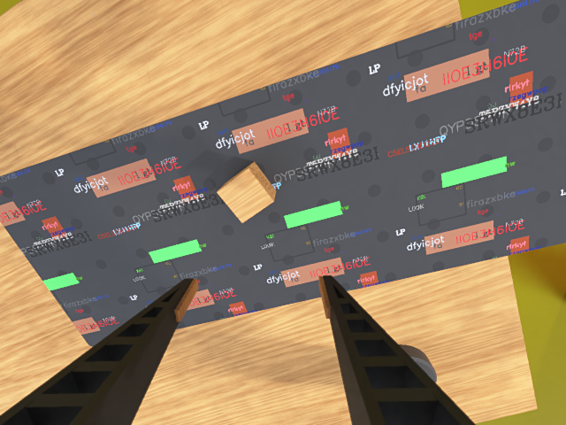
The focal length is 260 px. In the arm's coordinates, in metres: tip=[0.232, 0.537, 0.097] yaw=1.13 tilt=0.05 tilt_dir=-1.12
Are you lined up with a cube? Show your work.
Cube: pixel (248, 192)
Where the gripper would land: (276, 193)
Error right in the image ≈ -0.023 m
Error up in the image ≈ 0.012 m
Image right, in the arm's axes = (cos(yaw), sin(yaw)) = (cos(1.13), sin(1.13)) = (0.427, 0.904)
Image up, in the arm's axes = (-sin(yaw), cos(yaw)) = (-0.904, 0.427)
Move = error right × image right + error up × image up = -0.023 × (0.427, 0.904) + 0.012 × (-0.904, 0.427) = (-0.021, -0.016) m
New position = tip + move = (0.232, 0.537) + (-0.021, -0.016) = (0.211, 0.521) m
Distance to move = √((-0.021)² + (-0.016)²) = 0.026 m
Lined up (within 0.02 m)? 0.026 ≥ 0.02, so no
